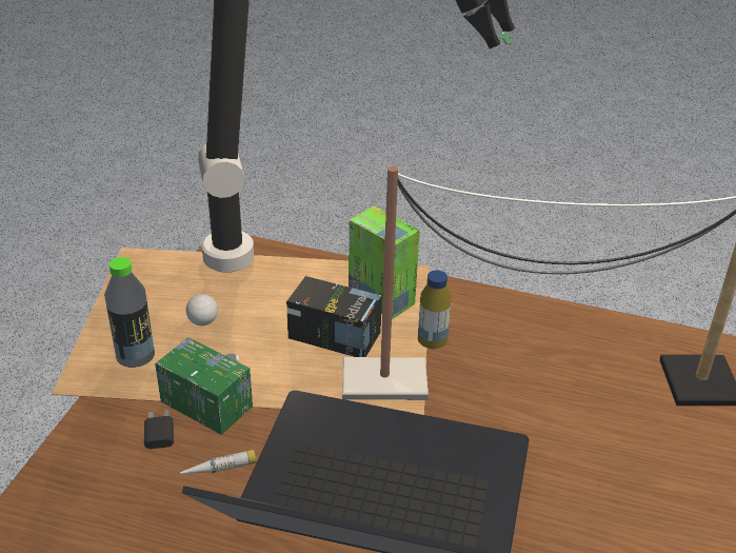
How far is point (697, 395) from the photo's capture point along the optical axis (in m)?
1.41

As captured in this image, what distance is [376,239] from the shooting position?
1489mm

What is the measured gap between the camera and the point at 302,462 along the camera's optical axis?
4.249ft

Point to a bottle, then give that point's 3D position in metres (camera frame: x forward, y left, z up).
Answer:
[434, 311], at (1.454, -0.100, -0.052)

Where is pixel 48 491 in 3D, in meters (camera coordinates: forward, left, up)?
(1.267, 0.414, -0.279)

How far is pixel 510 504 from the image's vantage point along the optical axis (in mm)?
1245

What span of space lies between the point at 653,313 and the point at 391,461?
1772 mm

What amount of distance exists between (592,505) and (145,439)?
0.60 metres

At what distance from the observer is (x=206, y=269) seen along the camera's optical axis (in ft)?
5.42

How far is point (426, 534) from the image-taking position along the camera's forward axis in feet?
3.95

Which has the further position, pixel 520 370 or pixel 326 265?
pixel 326 265

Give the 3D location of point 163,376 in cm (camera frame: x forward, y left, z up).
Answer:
(135.7, 28.4, -13.9)

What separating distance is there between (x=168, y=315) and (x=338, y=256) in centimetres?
31.5

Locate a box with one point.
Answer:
(372, 258)

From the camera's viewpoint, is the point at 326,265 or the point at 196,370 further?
the point at 326,265

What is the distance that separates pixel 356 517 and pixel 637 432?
43.0cm

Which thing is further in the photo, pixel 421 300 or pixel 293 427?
pixel 421 300

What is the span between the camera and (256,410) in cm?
139.0

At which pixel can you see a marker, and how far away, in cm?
[224, 462], 128.9 cm

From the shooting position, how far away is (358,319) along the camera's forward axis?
1.44m
